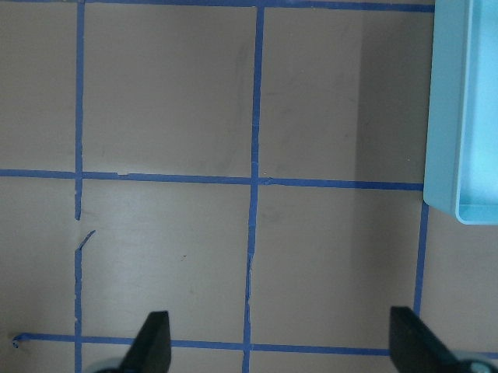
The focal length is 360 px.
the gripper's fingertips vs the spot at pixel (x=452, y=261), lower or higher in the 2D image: lower
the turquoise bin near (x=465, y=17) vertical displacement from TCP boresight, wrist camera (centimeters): up: 22.3
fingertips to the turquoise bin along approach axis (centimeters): 25.5
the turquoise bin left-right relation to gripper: right
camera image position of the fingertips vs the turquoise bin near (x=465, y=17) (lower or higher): lower
